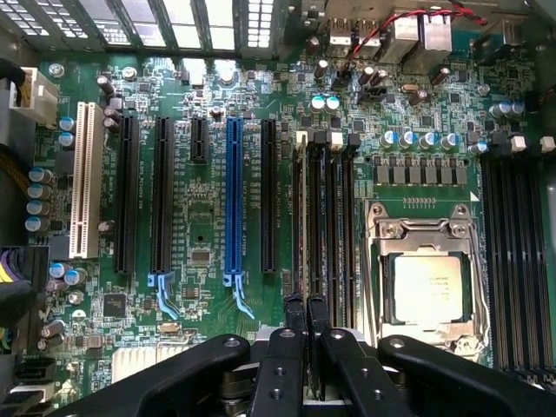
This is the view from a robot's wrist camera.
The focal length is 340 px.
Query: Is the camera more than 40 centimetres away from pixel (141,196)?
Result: nope
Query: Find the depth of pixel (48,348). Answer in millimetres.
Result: The depth is 184 millimetres.
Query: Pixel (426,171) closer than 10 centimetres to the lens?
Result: nope
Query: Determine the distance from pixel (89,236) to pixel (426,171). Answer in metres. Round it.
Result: About 0.20 metres apart.
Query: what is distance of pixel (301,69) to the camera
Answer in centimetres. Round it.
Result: That's 22 centimetres.
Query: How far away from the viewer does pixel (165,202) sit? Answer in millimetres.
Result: Around 196 millimetres.
